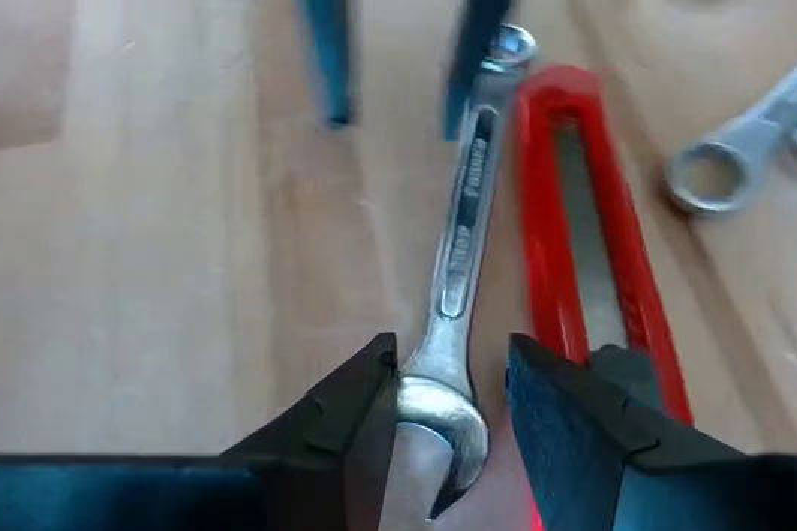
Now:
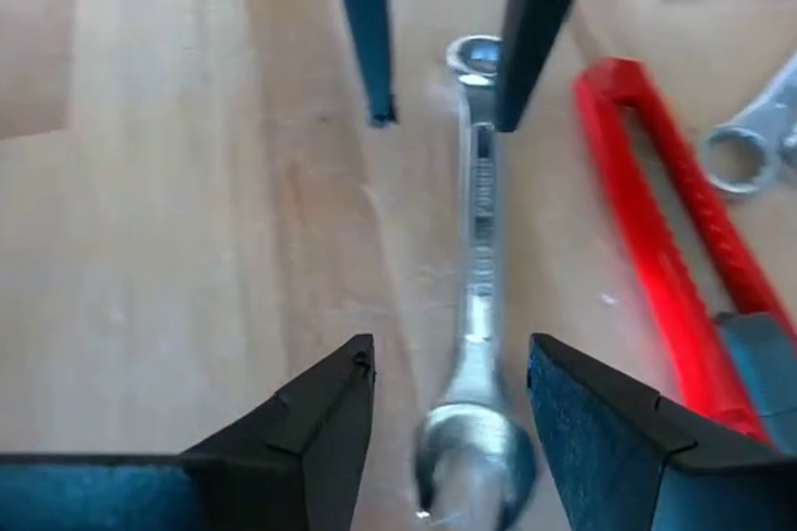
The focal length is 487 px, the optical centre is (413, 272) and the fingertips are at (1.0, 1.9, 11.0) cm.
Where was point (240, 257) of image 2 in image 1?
[231, 267]
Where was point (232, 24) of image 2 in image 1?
[232, 32]
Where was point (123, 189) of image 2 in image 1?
[114, 199]
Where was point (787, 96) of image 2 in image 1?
[778, 113]
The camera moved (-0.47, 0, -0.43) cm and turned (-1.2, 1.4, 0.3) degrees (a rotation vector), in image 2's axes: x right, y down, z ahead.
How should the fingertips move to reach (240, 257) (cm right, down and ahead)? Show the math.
In image 1: (231, 267)
Lens distortion: small
Without the rotation = (231, 267) rotated by (1.2, -1.4, -0.3) degrees = (217, 258)
Shift in x = 217 - 240 = -23 px
Pixels from centre = 217 - 413 = -196 px
Depth = (focal length * move right - pixels from centre * move ahead) / shift = (487 * (-0.47) - (-196) * (-0.43)) / (-23) = (-228.89 - 84.28) / (-23) = -313.17 / (-23) = 13.6 cm
Right of the camera = (x - centre x) * depth / focal length = (240 - 413) * 13.6 / 487 = -4.8 cm
Down from the camera = (y - centre y) * depth / focal length = (257 - 272) * 13.6 / 487 = -0.4 cm
Offset = (right, down, depth) - fingertips = (-4.8, -0.4, 13.6) - (1.0, 1.9, 11.0) = (-5.8, -2.3, 2.6) cm
Between the fingers? no
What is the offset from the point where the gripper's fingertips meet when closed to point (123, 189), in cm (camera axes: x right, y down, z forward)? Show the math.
In image 1: (114, 199)
Lens distortion: small
Without the rotation = (114, 199) rotated by (1.2, -1.4, -0.3) degrees = (96, 189)
Shift in x = 96 - 123 = -27 px
Pixels from centre = 96 - 413 = -317 px
Depth = (focal length * move right - pixels from centre * move ahead) / shift = (487 * (-0.47) - (-317) * (-0.43)) / (-27) = (-228.89 - 136.31) / (-27) = -365.2 / (-27) = 13.5 cm
Right of the camera = (x - centre x) * depth / focal length = (123 - 413) * 13.5 / 487 = -8.0 cm
Down from the camera = (y - centre y) * depth / focal length = (189 - 272) * 13.5 / 487 = -2.3 cm
Offset = (right, down, depth) - fingertips = (-8.0, -2.3, 13.5) - (1.0, 1.9, 11.0) = (-9.0, -4.2, 2.5) cm
Between the fingers? no
